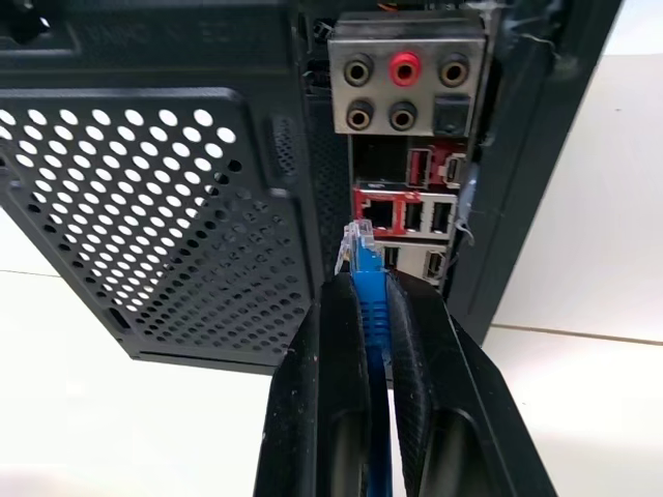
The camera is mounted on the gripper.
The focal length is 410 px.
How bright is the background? Very bright, nearly overexposed
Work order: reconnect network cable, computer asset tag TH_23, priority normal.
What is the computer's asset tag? The computer's asset tag is TH_23.
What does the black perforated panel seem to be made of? Metal
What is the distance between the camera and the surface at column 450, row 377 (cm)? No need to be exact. 6
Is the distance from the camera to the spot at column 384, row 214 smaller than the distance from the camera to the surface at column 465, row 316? yes
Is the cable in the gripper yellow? No, it's blue.
